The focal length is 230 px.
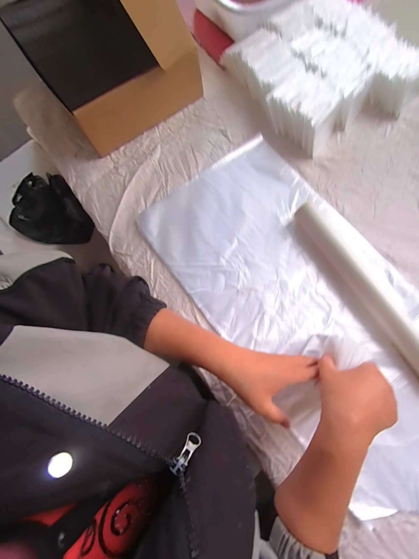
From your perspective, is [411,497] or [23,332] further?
[411,497]

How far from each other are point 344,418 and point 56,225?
2.337 feet

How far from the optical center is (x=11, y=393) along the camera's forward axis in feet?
0.454

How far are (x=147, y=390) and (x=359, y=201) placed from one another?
0.474 m

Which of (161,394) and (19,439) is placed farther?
(161,394)

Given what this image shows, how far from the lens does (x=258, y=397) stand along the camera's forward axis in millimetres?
249

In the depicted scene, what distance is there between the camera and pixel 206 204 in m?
0.450

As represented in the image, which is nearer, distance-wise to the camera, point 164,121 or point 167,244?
point 167,244

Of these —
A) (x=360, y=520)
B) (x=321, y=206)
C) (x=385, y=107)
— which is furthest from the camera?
(x=385, y=107)

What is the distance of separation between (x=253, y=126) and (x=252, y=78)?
0.080m

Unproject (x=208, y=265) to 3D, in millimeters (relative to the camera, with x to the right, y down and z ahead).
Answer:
(3, -21, 416)

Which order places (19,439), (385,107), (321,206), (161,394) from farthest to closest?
(385,107)
(321,206)
(161,394)
(19,439)

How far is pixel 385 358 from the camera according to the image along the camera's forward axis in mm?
329

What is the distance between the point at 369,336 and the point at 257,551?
310 millimetres

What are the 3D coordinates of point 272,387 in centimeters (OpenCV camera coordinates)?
(7.6, 12.7, 25.6)

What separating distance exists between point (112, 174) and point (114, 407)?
1.478ft

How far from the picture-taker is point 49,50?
531 millimetres

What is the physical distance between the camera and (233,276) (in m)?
0.405

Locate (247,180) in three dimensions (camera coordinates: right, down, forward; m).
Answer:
(0.078, -0.184, 0.460)

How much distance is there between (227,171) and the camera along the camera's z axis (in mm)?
466

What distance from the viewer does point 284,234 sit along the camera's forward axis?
16.69 inches

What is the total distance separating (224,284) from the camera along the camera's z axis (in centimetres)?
40.2

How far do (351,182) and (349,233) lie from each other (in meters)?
0.113
